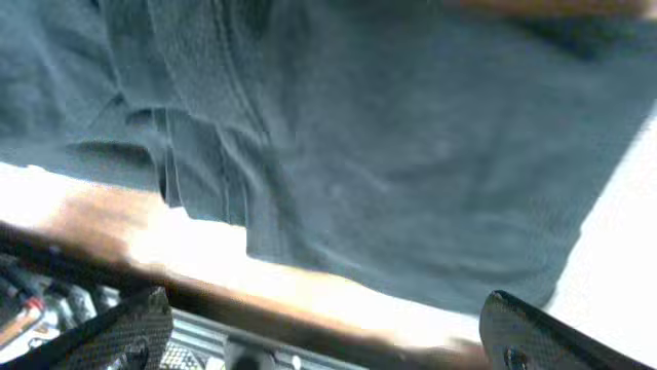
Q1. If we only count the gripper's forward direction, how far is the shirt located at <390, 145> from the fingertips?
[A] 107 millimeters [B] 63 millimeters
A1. A

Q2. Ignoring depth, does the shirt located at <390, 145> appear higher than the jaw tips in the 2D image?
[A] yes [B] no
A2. A

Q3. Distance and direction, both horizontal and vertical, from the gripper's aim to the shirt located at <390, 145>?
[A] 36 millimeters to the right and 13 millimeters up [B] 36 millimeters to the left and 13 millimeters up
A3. A

